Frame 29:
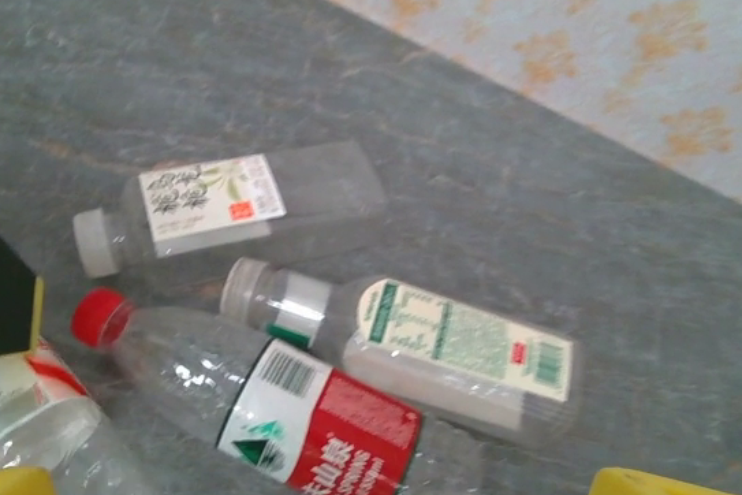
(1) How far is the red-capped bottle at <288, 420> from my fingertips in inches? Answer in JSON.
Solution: {"estimate_in": 6.6}
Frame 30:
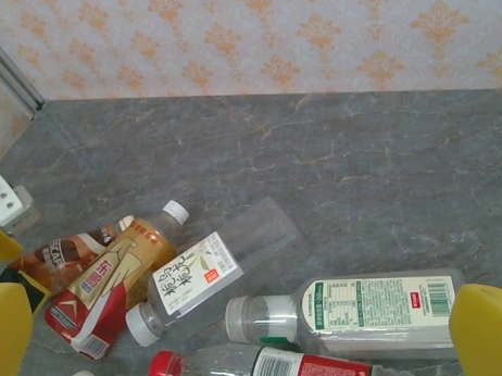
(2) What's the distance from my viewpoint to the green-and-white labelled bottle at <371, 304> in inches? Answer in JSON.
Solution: {"estimate_in": 13.2}
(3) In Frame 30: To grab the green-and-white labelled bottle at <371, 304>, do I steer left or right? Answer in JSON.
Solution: {"estimate": "right"}
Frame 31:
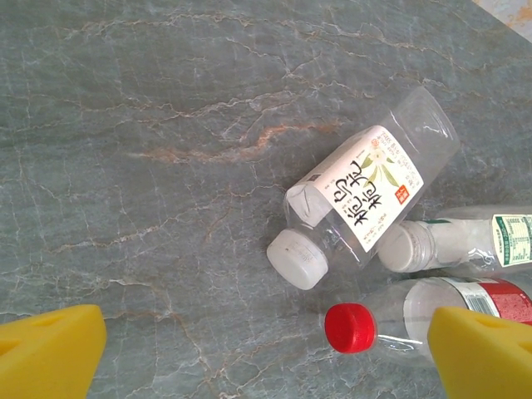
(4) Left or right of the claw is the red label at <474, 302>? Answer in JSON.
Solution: {"estimate": "right"}
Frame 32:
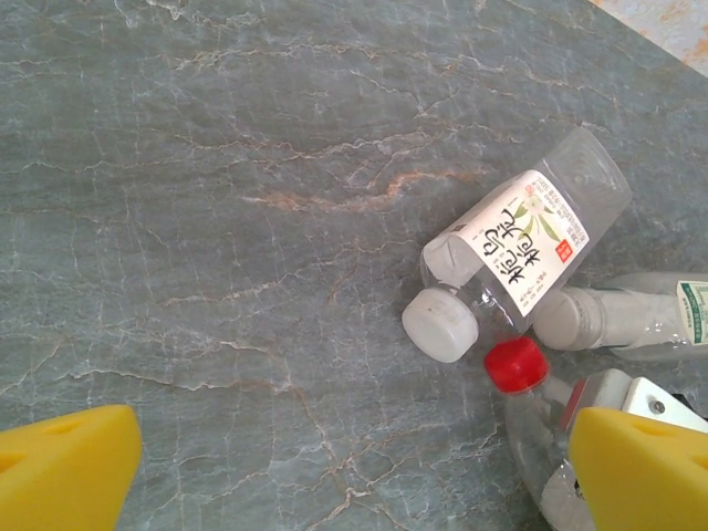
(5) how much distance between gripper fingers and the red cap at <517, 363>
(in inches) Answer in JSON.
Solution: {"estimate_in": 7.2}
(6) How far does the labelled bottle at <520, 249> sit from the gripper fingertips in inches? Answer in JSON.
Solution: {"estimate_in": 7.4}
